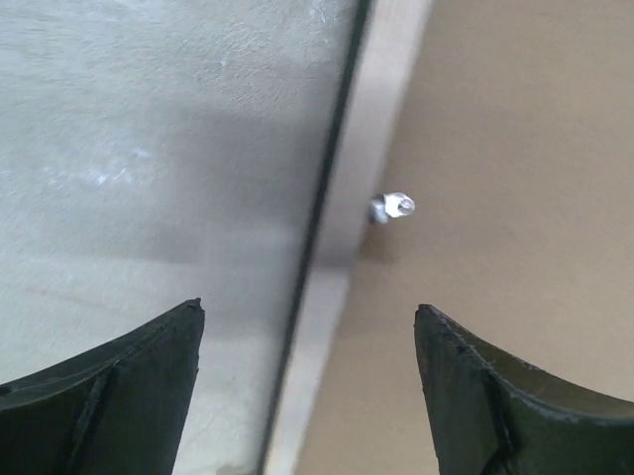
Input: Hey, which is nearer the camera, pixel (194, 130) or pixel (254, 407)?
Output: pixel (194, 130)
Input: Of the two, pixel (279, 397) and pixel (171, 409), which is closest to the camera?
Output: pixel (171, 409)
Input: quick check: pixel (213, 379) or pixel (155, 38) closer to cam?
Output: pixel (155, 38)
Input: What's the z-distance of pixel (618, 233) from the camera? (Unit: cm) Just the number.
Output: 18.3
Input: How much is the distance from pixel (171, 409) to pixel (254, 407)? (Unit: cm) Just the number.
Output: 10.4
